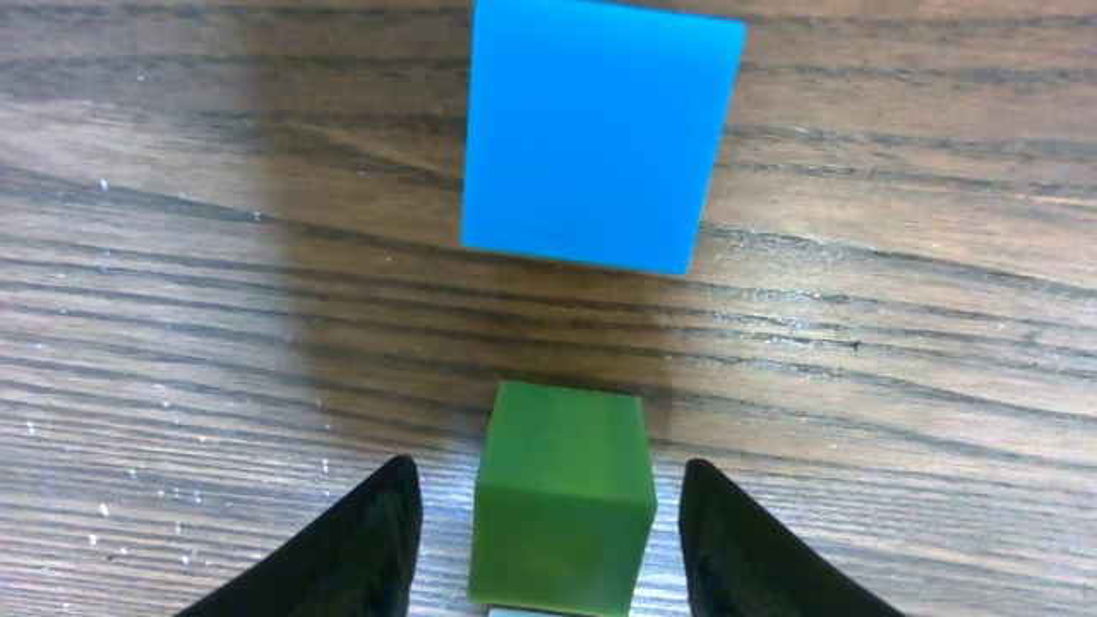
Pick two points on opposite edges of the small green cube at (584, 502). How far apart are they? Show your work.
Actual size ~ 2.5 cm
Opposite edges: (476, 490), (655, 510)
Size in the image = sqrt((655 - 476)**2 + (510 - 490)**2) = 180 px
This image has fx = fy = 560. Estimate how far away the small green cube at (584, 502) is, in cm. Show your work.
Distance = focal length * actual size / size in the image = 560 * 2.5 / 180 = 7.8 cm
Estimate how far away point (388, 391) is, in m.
0.10
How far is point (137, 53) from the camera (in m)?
0.08
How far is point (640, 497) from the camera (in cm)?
8.0
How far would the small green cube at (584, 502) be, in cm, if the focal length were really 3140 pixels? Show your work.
Distance = focal length * actual size / size in the image = 3140 * 2.5 / 180 = 43.6 cm
